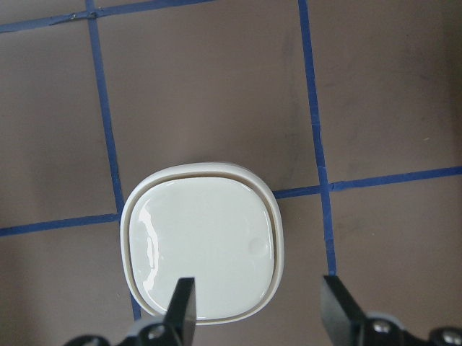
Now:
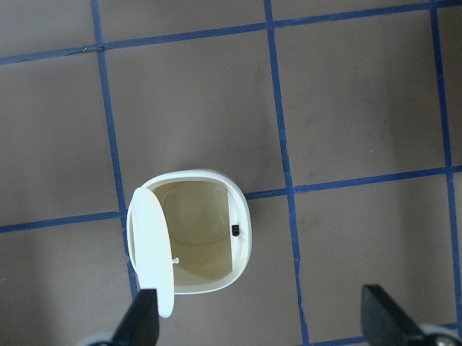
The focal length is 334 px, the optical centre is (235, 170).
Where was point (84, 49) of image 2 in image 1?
[73, 17]
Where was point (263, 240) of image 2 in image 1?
[291, 248]
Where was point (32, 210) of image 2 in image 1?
[15, 212]
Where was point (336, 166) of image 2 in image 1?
[381, 157]
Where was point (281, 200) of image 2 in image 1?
[314, 199]
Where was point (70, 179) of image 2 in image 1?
[58, 175]
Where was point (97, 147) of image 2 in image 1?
[90, 136]
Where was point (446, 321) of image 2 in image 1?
out of view
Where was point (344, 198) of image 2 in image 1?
[392, 197]
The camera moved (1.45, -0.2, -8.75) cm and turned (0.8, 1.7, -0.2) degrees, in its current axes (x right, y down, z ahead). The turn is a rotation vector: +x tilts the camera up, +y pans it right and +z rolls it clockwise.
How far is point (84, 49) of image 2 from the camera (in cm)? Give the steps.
Same point in image 1: (73, 17)
Lens distortion: small
Without the rotation = (73, 17) rotated by (-0.8, -1.7, 0.2) degrees = (62, 20)
Parallax in y = 20 - 49 = -29 px
Pixels from centre = 20 - 170 = -150 px
Depth = (focal length · move down - pixels from centre · move ahead) / parallax = (334 · (-0.2) - (-150) · (-8.75)) / (-29) = (-66.8 - 1312.5) / (-29) = -1379.3 / (-29) = 47.6 cm
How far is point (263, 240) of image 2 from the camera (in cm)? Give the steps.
Same point in image 1: (291, 248)
Lens distortion: small
Without the rotation = (291, 248) rotated by (-0.8, -1.7, 0.2) degrees = (281, 253)
Parallax in x = 281 - 263 = 18 px
Pixels from centre = 281 - 235 = 46 px
Depth = (focal length · move right - pixels from centre · move ahead) / parallax = (334 · 1.45 - 46 · (-8.75)) / 18 = (484.3 - (-402.5)) / 18 = 886.8 / 18 = 49.3 cm
